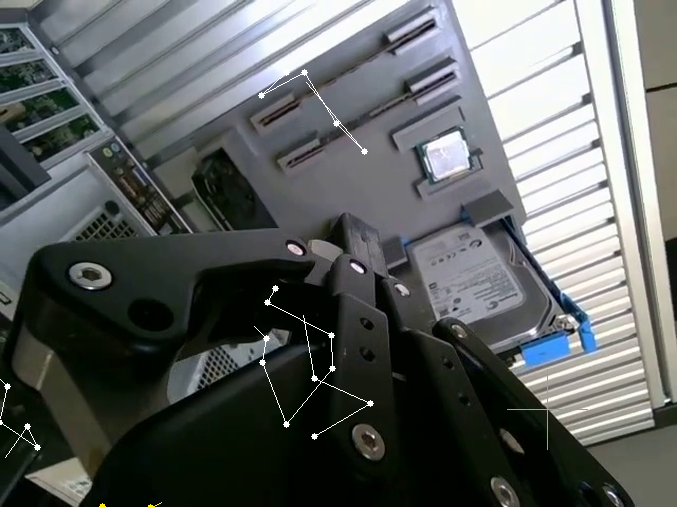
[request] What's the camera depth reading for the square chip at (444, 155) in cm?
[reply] 32.4 cm.
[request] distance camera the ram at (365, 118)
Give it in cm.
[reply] 31.8 cm.
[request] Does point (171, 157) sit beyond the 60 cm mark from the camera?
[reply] No.
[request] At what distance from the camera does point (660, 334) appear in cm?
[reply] 45.2 cm.
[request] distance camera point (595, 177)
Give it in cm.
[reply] 35.4 cm.
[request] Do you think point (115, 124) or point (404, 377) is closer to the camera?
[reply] Point (404, 377).
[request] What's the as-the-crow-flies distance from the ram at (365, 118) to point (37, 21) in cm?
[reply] 23.9 cm.
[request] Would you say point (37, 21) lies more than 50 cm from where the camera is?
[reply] No.
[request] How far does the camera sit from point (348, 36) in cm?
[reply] 29.5 cm.
